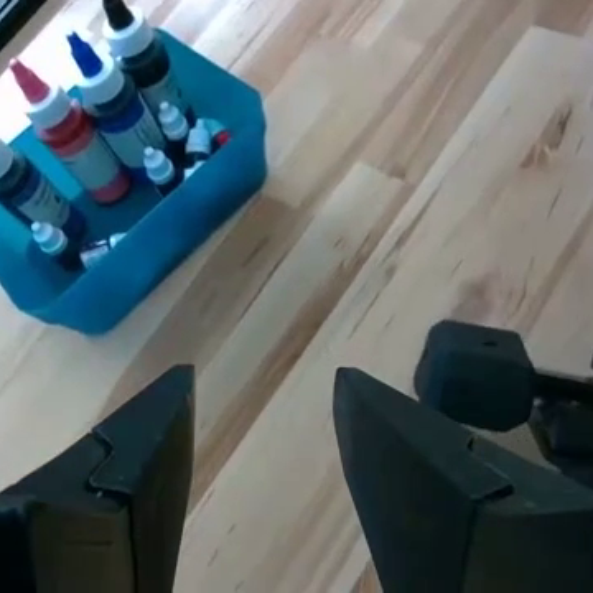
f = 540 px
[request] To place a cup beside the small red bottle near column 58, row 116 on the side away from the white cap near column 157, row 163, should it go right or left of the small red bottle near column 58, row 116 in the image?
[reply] left
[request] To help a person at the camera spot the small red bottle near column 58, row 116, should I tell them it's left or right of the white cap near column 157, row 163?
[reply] left
